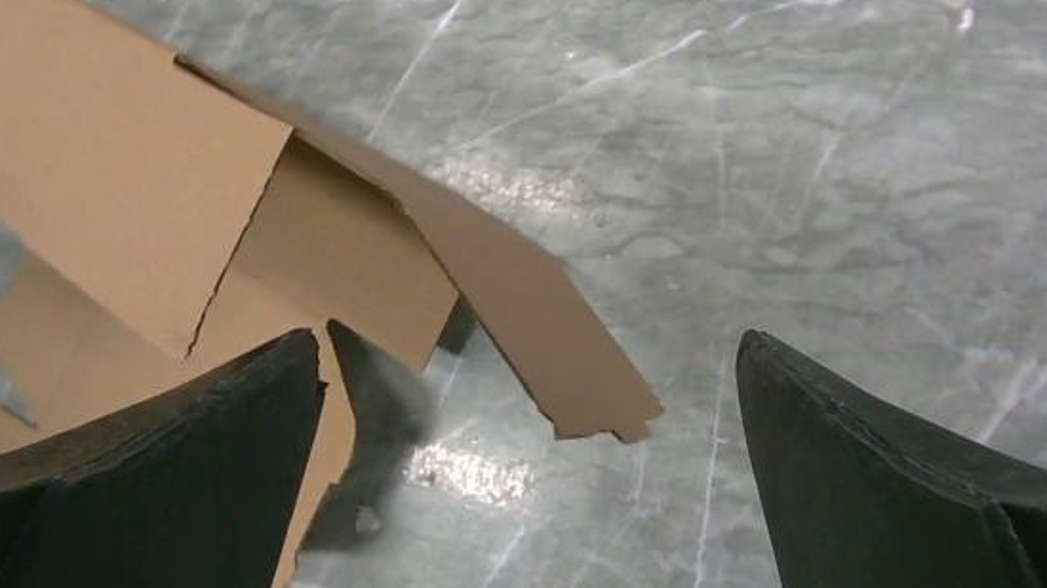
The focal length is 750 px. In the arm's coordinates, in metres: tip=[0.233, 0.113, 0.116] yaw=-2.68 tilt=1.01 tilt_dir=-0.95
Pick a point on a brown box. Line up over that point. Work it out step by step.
Brown box: at (193, 221)
Going straight down, the gripper lands at: (618, 345)
Gap right in the picture ≈ -0.071 m
Gap up in the picture ≈ 0.026 m
Picture right, in the arm's axes = (cos(yaw), sin(yaw)) = (cos(-2.68), sin(-2.68)) = (-0.895, -0.445)
Picture up, in the arm's axes = (-sin(yaw), cos(yaw)) = (0.445, -0.895)
Move = gap right × picture right + gap up × picture up = -0.071 × (-0.895, -0.445) + 0.026 × (0.445, -0.895) = (0.075, 0.008) m
Goal = tip + move = (0.233, 0.113) + (0.075, 0.008) = (0.308, 0.121) m
Distance to move = √(0.075² + 0.008²) = 0.075 m
Lined up to begin with (within 0.02 m)? 0.075 ≥ 0.02, so no
